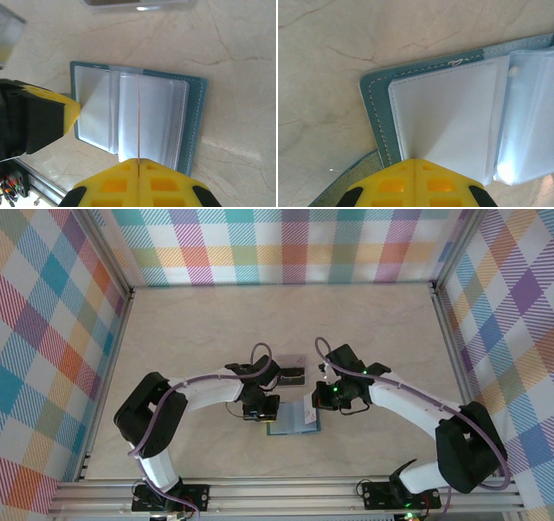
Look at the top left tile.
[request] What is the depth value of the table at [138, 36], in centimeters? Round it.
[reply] 15 cm
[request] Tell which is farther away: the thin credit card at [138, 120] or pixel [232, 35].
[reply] The thin credit card at [138, 120]
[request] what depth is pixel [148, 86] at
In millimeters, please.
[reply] 153 mm
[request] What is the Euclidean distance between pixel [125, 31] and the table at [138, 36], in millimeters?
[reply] 15 mm
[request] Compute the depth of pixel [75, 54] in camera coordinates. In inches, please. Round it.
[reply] 8 in
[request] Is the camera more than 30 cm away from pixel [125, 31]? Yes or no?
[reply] No
